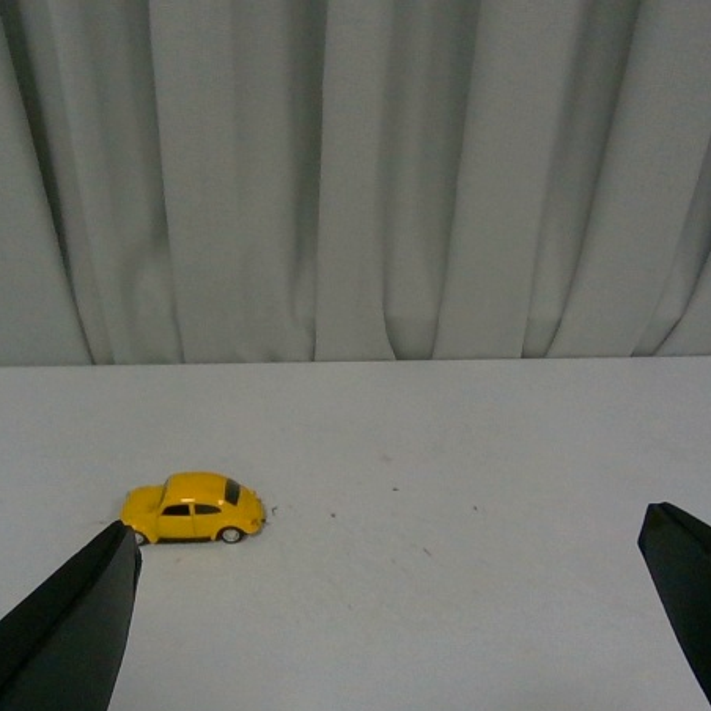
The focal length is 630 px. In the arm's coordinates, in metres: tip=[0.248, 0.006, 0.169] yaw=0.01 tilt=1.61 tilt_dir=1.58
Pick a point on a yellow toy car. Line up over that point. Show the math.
Yellow toy car: at (197, 504)
Where the gripper would land: below the picture
Gap right in the picture ~ -0.089 m
Gap up in the picture ~ 0.257 m
Picture right, in the arm's axes = (cos(yaw), sin(yaw)) = (cos(0.01), sin(0.01)) = (1.000, 0.010)
Picture up, in the arm's axes = (-sin(yaw), cos(yaw)) = (-0.010, 1.000)
Move = gap right * picture right + gap up * picture up = -0.089 * (1.000, 0.010) + 0.257 * (-0.010, 1.000) = (-0.092, 0.256) m
New position = tip + move = (0.248, 0.006) + (-0.092, 0.256) = (0.156, 0.262) m
Distance to move = sqrt((-0.092)**2 + 0.256**2) = 0.272 m
Already lined up (within 0.02 m)? 0.272 >= 0.02, so no
